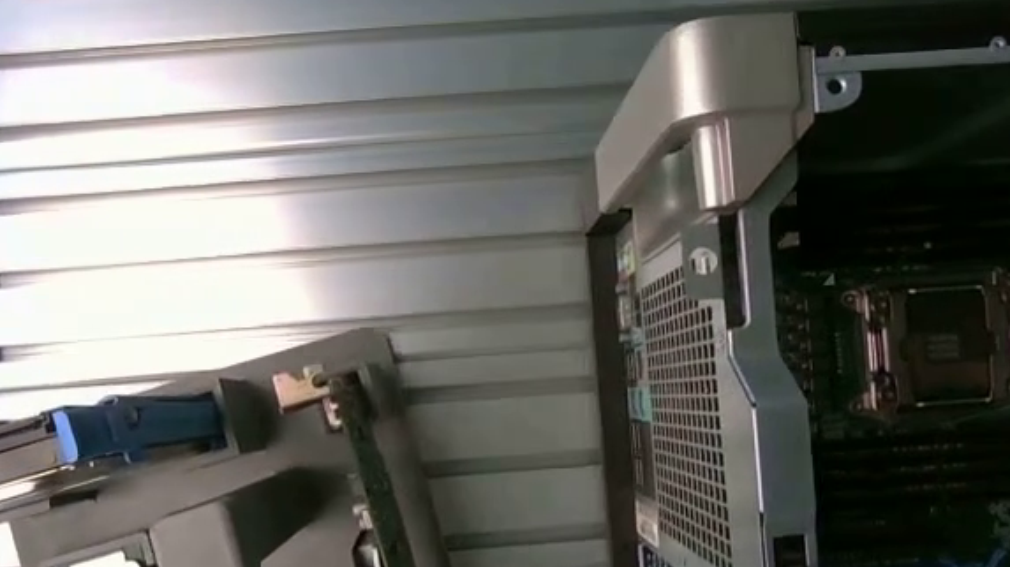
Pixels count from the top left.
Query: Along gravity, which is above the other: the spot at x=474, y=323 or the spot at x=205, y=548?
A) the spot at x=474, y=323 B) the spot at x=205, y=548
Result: B) the spot at x=205, y=548
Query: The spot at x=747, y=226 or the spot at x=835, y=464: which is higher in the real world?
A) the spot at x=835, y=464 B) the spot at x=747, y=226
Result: B) the spot at x=747, y=226
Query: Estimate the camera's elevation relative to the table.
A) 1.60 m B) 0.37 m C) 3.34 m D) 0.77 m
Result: B) 0.37 m
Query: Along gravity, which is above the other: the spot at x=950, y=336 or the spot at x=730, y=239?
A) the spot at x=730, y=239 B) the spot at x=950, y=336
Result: A) the spot at x=730, y=239
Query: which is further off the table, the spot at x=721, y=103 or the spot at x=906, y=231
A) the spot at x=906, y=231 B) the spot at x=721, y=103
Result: B) the spot at x=721, y=103
